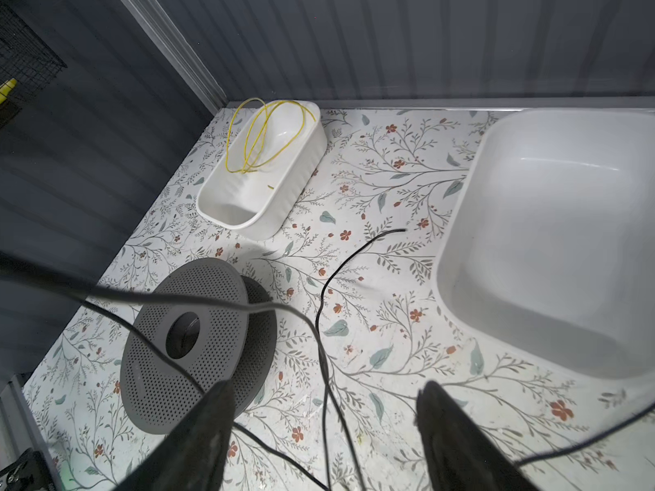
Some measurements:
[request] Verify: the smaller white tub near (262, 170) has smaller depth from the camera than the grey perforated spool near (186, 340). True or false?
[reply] false
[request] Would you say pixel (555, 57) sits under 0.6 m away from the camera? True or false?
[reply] true
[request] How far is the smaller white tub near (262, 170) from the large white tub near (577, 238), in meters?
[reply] 0.48 m
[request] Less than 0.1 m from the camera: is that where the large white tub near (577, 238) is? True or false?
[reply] false
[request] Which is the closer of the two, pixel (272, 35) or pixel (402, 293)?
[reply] pixel (402, 293)
